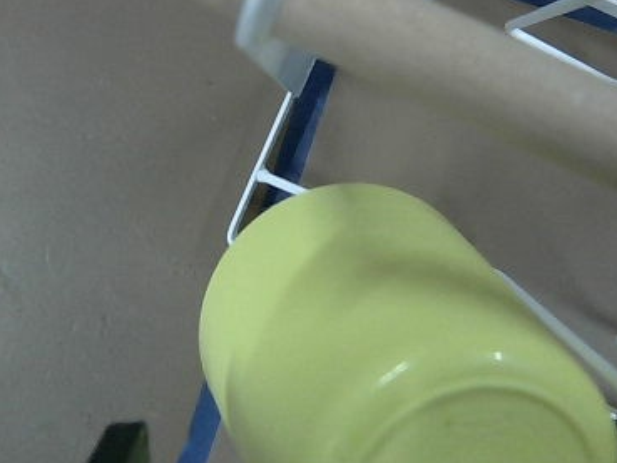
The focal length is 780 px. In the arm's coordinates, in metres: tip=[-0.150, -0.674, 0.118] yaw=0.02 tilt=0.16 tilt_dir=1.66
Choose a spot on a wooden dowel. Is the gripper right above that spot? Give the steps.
Wooden dowel: at (534, 91)
Spot straight below the gripper: (376, 437)
Offset right in the image ≈ 0.019 m
Offset up in the image ≈ 0.064 m
Image right, in the arm's axes = (cos(yaw), sin(yaw)) = (cos(0.02), sin(0.02)) = (1.000, 0.020)
Image up, in the arm's axes = (-sin(yaw), cos(yaw)) = (-0.020, 1.000)
Move = offset right × image right + offset up × image up = 0.019 × (1.000, 0.020) + 0.064 × (-0.020, 1.000) = (0.018, 0.064) m
New position = tip + move = (-0.150, -0.674) + (0.018, 0.064) = (-0.132, -0.610) m
Distance to move = √(0.018² + 0.064²) = 0.066 m
Lined up (within 0.02 m)? 0.066 ≥ 0.02, so no
